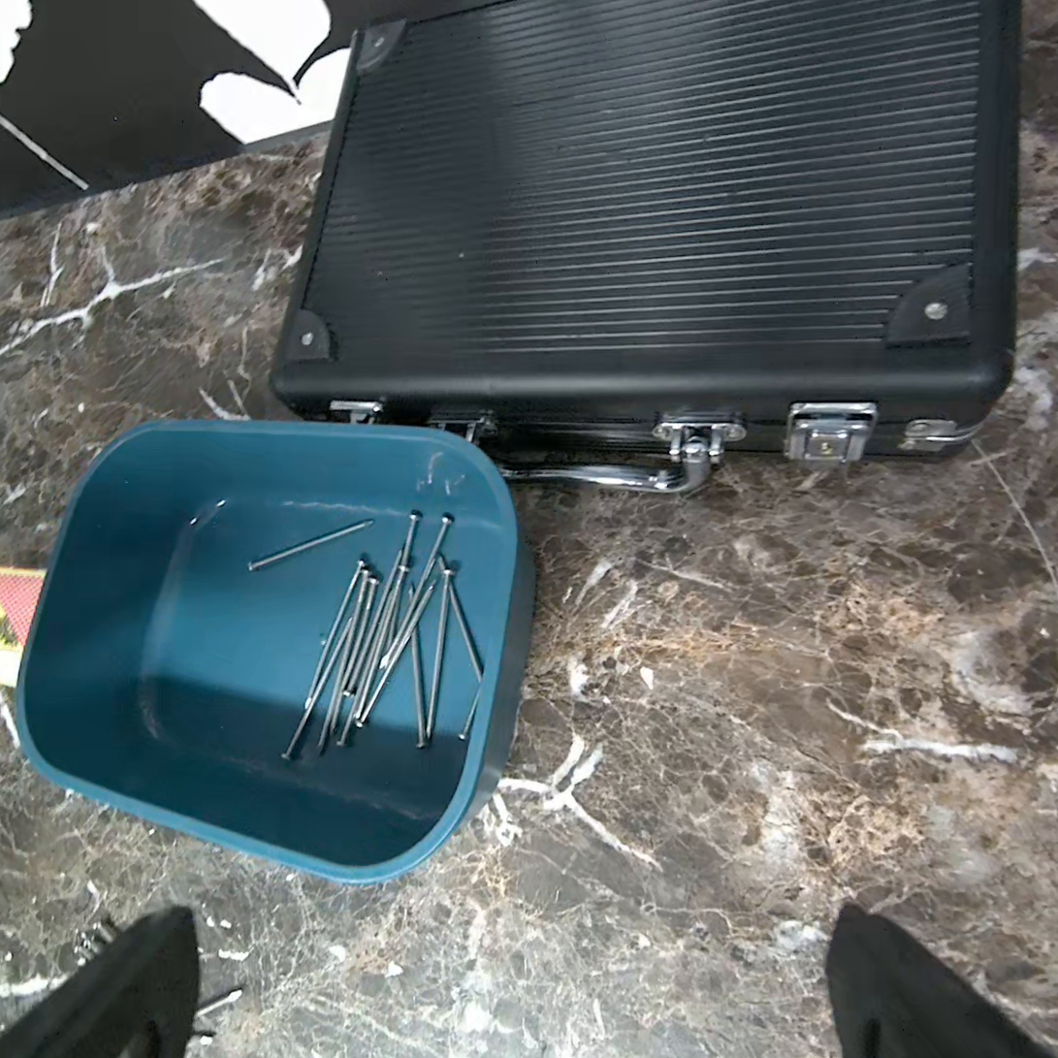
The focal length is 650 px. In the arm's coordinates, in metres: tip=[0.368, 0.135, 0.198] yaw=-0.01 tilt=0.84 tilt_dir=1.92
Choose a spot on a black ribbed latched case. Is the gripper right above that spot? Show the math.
Black ribbed latched case: pixel (660, 200)
Spot straight below the gripper: (676, 845)
Gap right in the picture ≈ 0.019 m, after correcting for the viewing angle (in raw pixels, the point is left of the landing spot)
Gap up in the picture ≈ 0.228 m
Picture right, in the arm's axes = (cos(yaw), sin(yaw)) = (cos(-0.01), sin(-0.01)) = (1.000, -0.010)
Picture up, in the arm's axes = (-sin(yaw), cos(yaw)) = (0.010, 1.000)
Move = gap right × picture right + gap up × picture up = 0.019 × (1.000, -0.010) + 0.228 × (0.010, 1.000) = (0.021, 0.228) m
Target = tip + move = (0.368, 0.135) + (0.021, 0.228) = (0.389, 0.363) m
Length of the move = √(0.021² + 0.228²) = 0.229 m
Lined up (within 0.02 m)? 0.229 ≥ 0.02, so no
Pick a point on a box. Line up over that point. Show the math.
Box: pixel (108, 574)
Spot straight below the gripper: (676, 845)
Gap right in the picture ≈ -0.278 m
Gap up in the picture ≈ 0.118 m
Picture right, in the arm's axes = (cos(yaw), sin(yaw)) = (cos(-0.01), sin(-0.01)) = (1.000, -0.010)
Picture up, in the arm's axes = (-sin(yaw), cos(yaw)) = (0.010, 1.000)
Move = gap right × picture right + gap up × picture up = -0.278 × (1.000, -0.010) + 0.118 × (0.010, 1.000) = (-0.277, 0.121) m
Target = tip + move = (0.368, 0.135) + (-0.277, 0.121) = (0.091, 0.256) m
Length of the move = √((-0.277)² + 0.121²) = 0.302 m
Lined up to begin with (within 0.02 m)? 0.302 ≥ 0.02, so no
